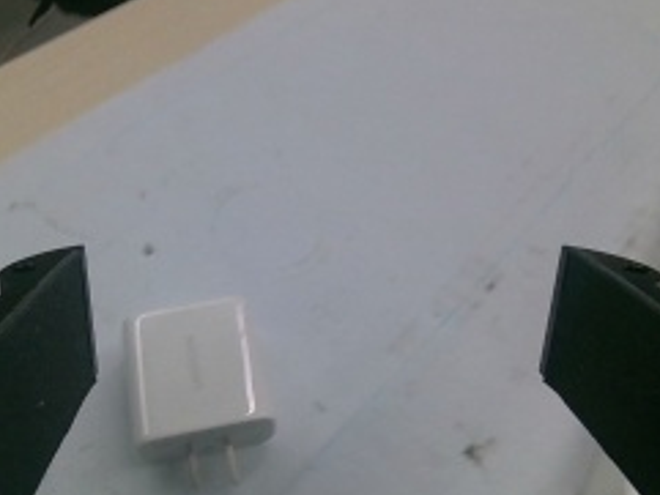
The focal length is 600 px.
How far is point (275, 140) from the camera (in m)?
0.304
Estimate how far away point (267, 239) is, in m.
0.269
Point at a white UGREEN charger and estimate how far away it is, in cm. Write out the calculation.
Location: (204, 411)
Edge pixels: (181, 306), (207, 449)
Apparent size = sqrt((207 - 181)**2 + (449 - 306)**2) = 145 px
True size ~ 5.1 cm
Distance = focal length * true size / apparent size = 600 * 5.1 / 145 = 21.1 cm
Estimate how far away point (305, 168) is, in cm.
29.4
